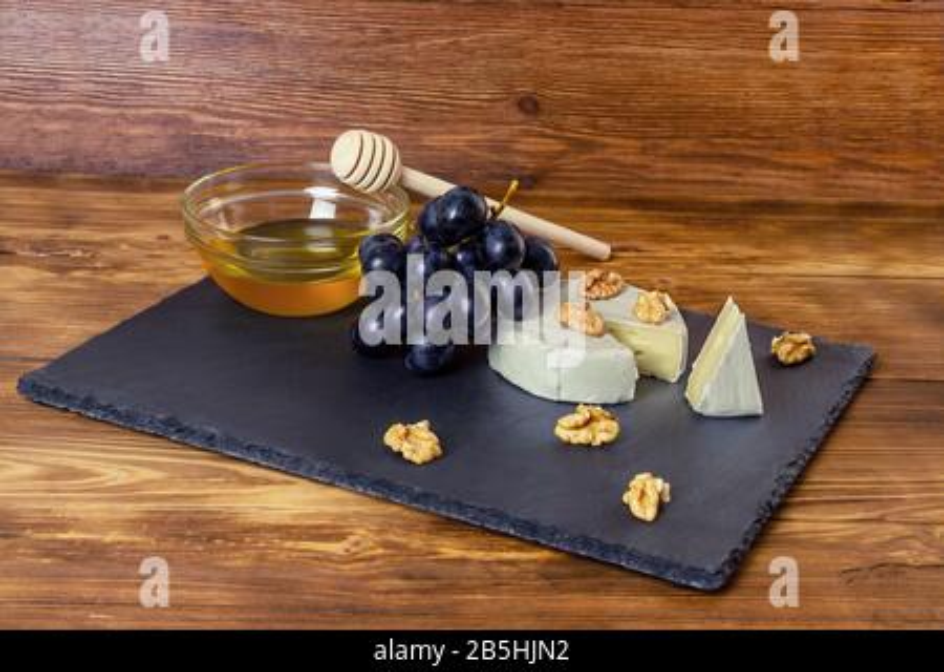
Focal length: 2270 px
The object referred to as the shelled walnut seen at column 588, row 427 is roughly 1.2 in long.
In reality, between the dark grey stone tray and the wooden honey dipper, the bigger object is the dark grey stone tray.
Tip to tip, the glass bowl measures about 4.6 in.
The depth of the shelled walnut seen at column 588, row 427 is 41.7 in.
